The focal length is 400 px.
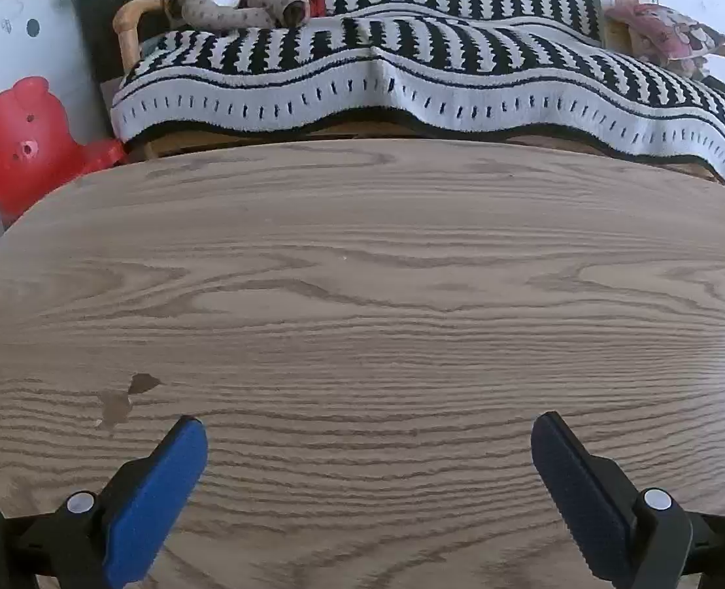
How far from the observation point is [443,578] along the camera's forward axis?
0.122 metres

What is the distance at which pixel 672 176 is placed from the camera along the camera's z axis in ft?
1.146

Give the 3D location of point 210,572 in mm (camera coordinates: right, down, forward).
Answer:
(-61, 110, 123)

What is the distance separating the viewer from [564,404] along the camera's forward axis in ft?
0.568

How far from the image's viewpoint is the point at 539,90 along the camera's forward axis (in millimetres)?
687

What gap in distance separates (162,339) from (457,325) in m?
0.165

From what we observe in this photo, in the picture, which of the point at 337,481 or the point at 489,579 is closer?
the point at 489,579

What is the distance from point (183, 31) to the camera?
0.787 m

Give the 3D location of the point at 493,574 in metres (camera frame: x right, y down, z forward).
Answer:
(0.050, 0.108, 0.121)

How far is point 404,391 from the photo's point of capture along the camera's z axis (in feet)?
0.601

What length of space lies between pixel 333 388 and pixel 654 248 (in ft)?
0.883

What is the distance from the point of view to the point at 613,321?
20.8 centimetres

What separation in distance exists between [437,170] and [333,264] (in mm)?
144

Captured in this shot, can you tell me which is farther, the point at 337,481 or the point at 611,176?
the point at 611,176

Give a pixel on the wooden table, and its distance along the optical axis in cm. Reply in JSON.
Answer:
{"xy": [363, 284], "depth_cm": 23.5}

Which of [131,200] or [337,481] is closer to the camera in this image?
[337,481]

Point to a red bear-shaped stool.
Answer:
(16, 143)

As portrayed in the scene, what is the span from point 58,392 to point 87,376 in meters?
0.023

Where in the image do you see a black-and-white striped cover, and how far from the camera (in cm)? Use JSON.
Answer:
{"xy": [427, 56], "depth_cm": 68.2}

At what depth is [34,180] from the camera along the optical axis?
73.9cm
